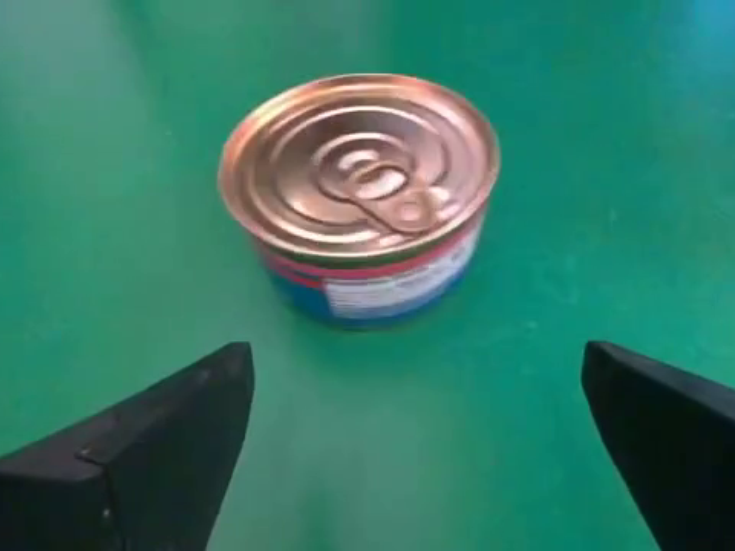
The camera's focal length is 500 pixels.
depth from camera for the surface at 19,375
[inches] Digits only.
6.6
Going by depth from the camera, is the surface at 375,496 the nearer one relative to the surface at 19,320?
yep
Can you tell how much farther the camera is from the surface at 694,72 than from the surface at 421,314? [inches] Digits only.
2.9
